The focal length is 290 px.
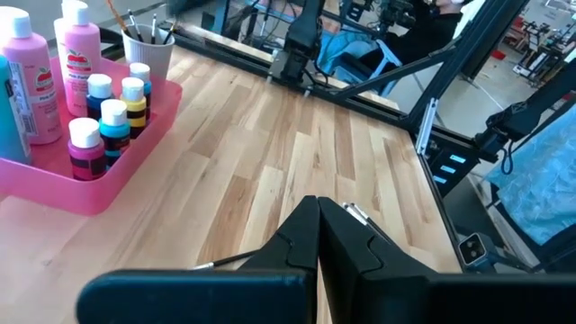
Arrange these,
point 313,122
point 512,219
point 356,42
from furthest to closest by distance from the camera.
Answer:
point 512,219, point 356,42, point 313,122

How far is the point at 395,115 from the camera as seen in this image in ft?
2.82

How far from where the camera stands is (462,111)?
4.04 meters

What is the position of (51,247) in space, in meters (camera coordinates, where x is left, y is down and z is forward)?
(0.249, 0.088, 0.302)

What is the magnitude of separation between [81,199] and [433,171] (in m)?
0.88

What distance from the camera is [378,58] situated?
2.06m

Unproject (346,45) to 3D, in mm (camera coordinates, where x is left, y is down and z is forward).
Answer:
(-408, -846, 2072)

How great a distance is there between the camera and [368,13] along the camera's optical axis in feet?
7.49

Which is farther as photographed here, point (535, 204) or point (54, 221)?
point (535, 204)

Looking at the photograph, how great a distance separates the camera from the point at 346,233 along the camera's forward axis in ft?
0.25

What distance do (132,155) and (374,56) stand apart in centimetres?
201.5

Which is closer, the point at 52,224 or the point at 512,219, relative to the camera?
the point at 52,224

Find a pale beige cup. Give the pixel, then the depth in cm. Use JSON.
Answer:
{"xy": [148, 54], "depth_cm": 48.7}

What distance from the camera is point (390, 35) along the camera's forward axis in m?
1.89

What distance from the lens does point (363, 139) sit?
27.91 inches

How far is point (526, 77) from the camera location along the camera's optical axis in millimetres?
4872

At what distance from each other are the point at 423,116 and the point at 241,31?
2326 millimetres

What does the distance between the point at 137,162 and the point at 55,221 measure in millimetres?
116
